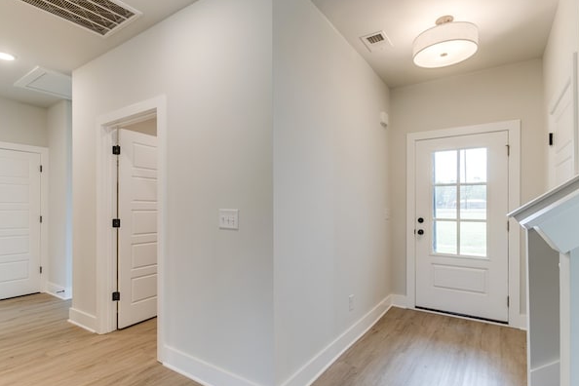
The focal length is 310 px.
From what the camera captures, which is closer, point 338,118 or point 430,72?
point 338,118

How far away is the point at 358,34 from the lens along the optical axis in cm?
262

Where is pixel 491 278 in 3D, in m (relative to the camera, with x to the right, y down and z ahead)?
(2.14, 0.90, 3.18)

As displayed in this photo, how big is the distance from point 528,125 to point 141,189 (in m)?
4.02

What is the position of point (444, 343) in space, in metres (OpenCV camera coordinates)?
(1.38, 1.34, 2.68)

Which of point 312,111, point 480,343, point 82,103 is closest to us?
point 312,111

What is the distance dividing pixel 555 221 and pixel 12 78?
16.1 feet

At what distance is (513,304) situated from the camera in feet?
10.0

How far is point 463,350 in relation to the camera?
8.35 ft

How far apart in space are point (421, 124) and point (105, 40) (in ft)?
10.9

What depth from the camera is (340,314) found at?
2534mm

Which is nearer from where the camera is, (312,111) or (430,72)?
(312,111)

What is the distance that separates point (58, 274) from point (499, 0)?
18.8ft

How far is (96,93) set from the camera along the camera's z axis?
3040 millimetres

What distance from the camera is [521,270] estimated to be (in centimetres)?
304

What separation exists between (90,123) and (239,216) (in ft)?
7.21

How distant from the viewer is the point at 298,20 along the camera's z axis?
210 centimetres

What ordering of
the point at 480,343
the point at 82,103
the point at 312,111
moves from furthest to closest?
the point at 82,103
the point at 480,343
the point at 312,111

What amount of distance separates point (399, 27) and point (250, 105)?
1.52 meters

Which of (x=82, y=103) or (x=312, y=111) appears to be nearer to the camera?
(x=312, y=111)

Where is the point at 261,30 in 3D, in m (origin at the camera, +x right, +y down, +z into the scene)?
(-0.17, -0.99, 1.88)

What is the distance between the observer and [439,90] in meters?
3.51

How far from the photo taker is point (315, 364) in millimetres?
2155
